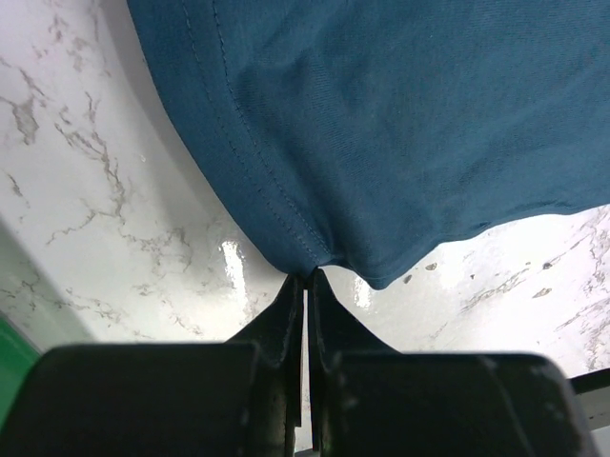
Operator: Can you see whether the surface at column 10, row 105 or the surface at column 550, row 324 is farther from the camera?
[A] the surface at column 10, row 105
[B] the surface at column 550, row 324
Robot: B
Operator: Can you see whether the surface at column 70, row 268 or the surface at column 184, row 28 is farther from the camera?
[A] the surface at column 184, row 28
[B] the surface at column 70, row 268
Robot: B
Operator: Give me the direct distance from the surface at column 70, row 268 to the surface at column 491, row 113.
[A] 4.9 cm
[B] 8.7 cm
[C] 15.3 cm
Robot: C
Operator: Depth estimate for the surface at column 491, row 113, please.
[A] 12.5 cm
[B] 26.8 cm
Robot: A
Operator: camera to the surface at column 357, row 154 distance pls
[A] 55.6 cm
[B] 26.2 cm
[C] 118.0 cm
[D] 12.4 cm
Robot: D
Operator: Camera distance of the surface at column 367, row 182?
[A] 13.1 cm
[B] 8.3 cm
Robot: A
